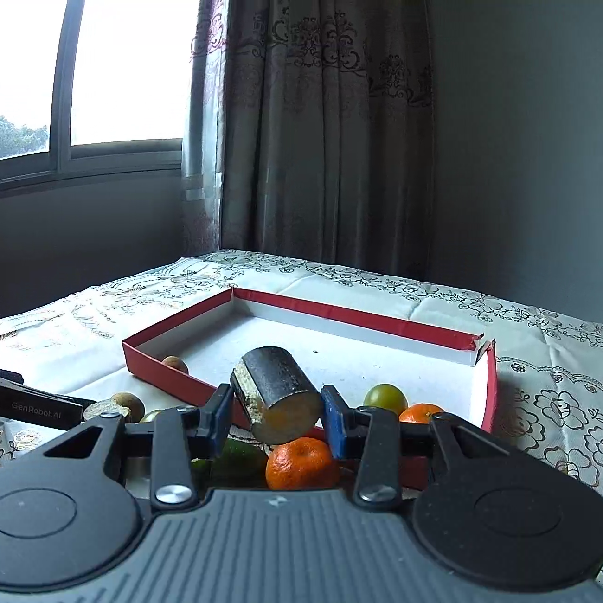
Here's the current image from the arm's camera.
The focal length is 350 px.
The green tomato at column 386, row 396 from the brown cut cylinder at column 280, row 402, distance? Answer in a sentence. The distance from the green tomato at column 386, row 396 to the brown cut cylinder at column 280, row 402 is 15.1 centimeters.
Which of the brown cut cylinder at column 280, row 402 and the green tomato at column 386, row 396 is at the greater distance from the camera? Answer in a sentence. Looking at the brown cut cylinder at column 280, row 402 and the green tomato at column 386, row 396, the one further back is the green tomato.
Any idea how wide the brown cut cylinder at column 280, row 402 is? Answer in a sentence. The estimated width of the brown cut cylinder at column 280, row 402 is 2.7 centimeters.
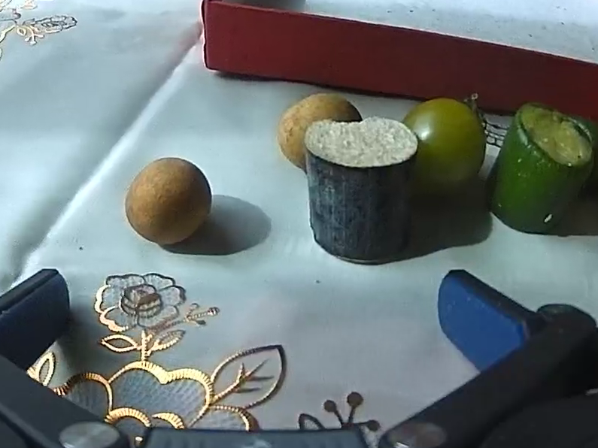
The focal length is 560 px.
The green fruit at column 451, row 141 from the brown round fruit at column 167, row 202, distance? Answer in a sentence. The distance from the green fruit at column 451, row 141 to the brown round fruit at column 167, row 202 is 9.2 centimeters.
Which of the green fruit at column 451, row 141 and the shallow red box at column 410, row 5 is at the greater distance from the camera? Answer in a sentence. Looking at the green fruit at column 451, row 141 and the shallow red box at column 410, row 5, the one further back is the shallow red box.
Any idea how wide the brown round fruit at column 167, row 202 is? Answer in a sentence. The estimated width of the brown round fruit at column 167, row 202 is 2.7 centimeters.
